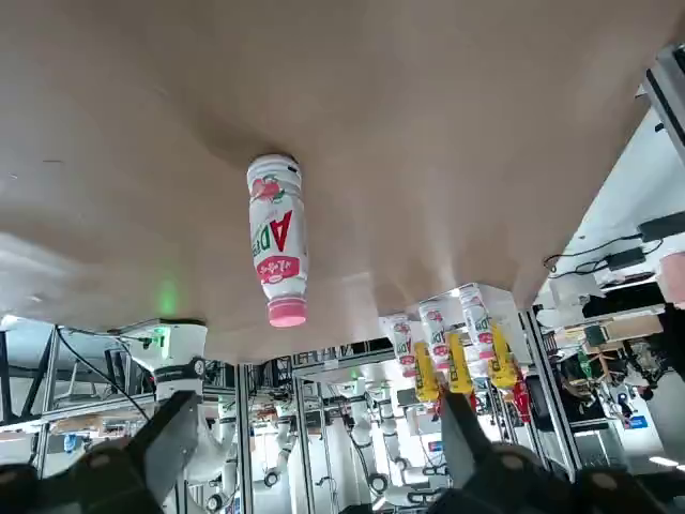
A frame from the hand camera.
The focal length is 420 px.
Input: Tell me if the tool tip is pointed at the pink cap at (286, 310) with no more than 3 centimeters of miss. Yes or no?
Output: No.
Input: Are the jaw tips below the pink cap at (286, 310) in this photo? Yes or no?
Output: Yes.
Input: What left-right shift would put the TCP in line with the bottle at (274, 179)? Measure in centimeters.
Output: That's 7.8 centimeters left.
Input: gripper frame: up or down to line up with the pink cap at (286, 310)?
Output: It's down in the gripper's frame.
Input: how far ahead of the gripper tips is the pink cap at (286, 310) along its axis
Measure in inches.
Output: 11.1 inches.
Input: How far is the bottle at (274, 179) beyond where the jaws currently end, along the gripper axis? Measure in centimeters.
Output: Still 34.1 centimeters.
